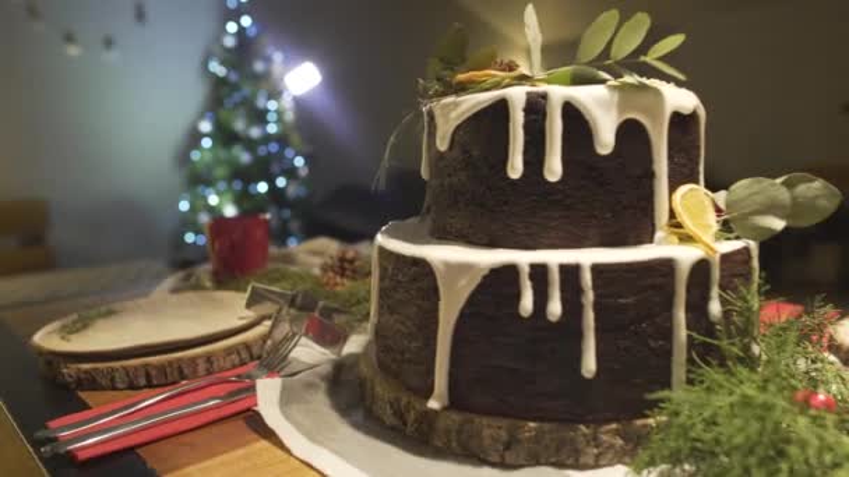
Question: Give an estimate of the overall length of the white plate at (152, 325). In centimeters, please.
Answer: about 19.6 cm

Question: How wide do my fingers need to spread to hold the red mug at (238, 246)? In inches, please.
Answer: about 3.5 in

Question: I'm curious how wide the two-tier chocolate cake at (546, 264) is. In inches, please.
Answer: about 11.1 in

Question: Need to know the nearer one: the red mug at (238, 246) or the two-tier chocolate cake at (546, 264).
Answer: the two-tier chocolate cake

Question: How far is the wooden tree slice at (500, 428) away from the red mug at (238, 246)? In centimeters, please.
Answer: about 54.3 cm

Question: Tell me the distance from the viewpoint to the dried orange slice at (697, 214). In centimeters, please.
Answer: about 62.9 cm

